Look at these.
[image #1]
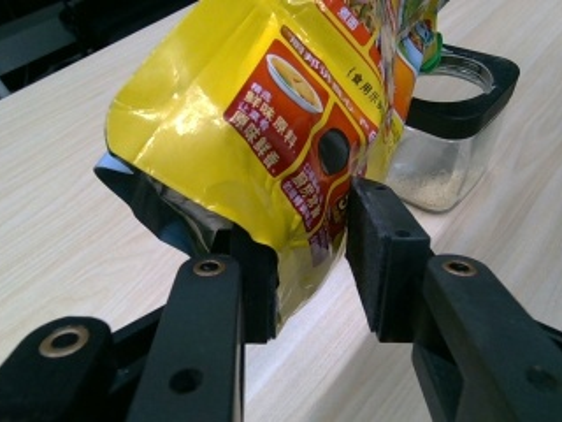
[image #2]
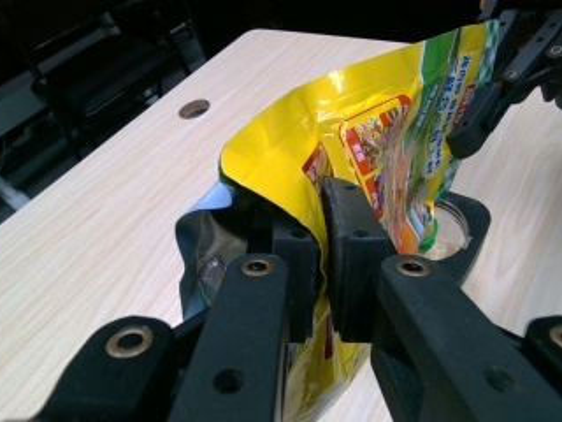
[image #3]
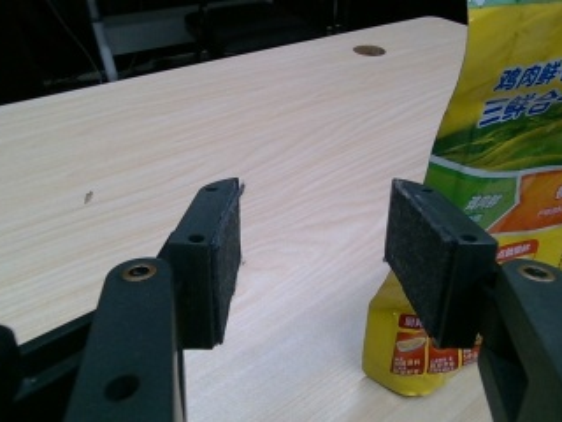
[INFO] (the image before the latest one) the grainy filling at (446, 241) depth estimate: 249mm.
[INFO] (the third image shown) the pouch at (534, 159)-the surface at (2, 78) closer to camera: The pouch at (534, 159).
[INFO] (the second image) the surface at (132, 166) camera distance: 513mm.
